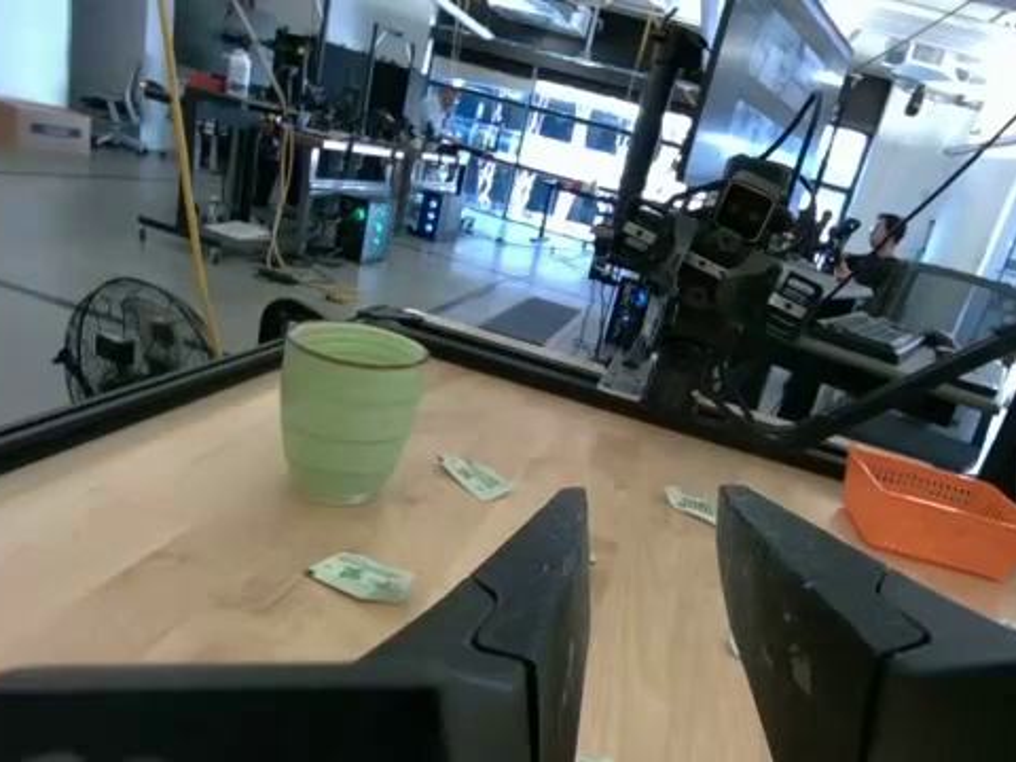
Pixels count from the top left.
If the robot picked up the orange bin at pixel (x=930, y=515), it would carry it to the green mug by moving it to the left in the frame.
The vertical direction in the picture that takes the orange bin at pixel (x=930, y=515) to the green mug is up.
